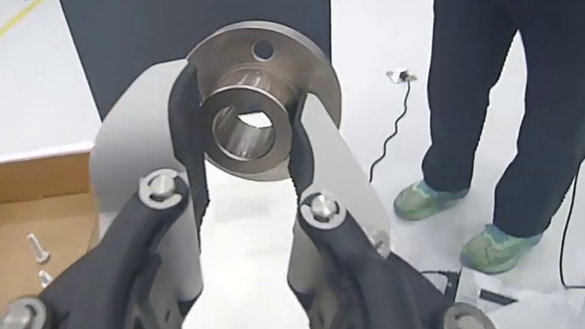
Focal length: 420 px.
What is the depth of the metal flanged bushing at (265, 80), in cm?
14.1
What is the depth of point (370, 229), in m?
0.086
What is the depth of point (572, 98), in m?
0.845
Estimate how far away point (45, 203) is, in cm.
54.7
